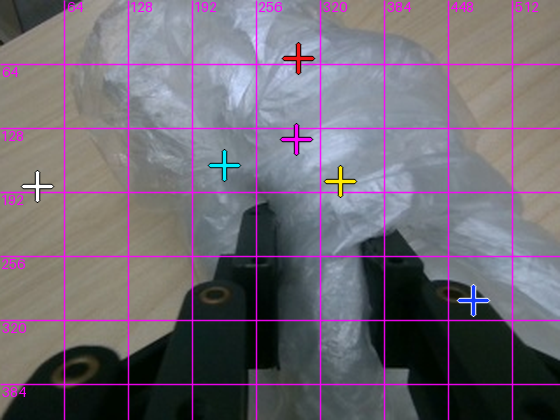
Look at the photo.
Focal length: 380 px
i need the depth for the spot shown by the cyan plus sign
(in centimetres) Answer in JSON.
{"result_cm": 11.4}
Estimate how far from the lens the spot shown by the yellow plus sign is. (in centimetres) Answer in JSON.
{"result_cm": 9.1}
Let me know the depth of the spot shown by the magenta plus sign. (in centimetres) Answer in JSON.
{"result_cm": 9.8}
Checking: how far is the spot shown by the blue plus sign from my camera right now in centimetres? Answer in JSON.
{"result_cm": 6.9}
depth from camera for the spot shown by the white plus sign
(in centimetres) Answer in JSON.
{"result_cm": 20.2}
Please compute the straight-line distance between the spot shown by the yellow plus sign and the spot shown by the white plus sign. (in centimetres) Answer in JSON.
{"result_cm": 18.2}
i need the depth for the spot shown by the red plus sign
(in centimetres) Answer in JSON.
{"result_cm": 10.9}
